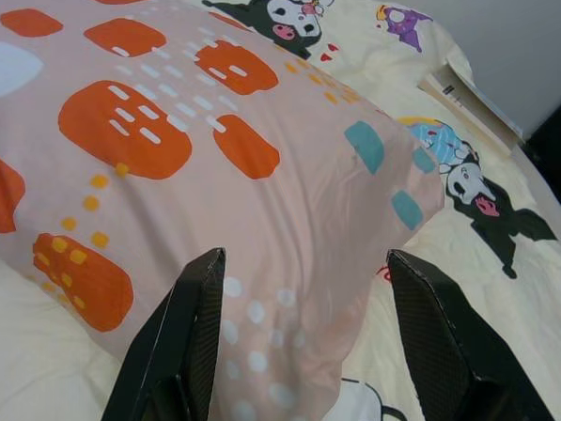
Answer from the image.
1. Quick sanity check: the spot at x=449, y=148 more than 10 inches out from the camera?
Yes
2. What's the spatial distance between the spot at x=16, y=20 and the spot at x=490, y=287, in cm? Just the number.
53.0
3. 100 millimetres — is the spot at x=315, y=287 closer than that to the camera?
No
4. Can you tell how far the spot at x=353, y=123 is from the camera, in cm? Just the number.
35.5
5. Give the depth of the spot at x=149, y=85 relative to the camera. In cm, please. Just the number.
28.3
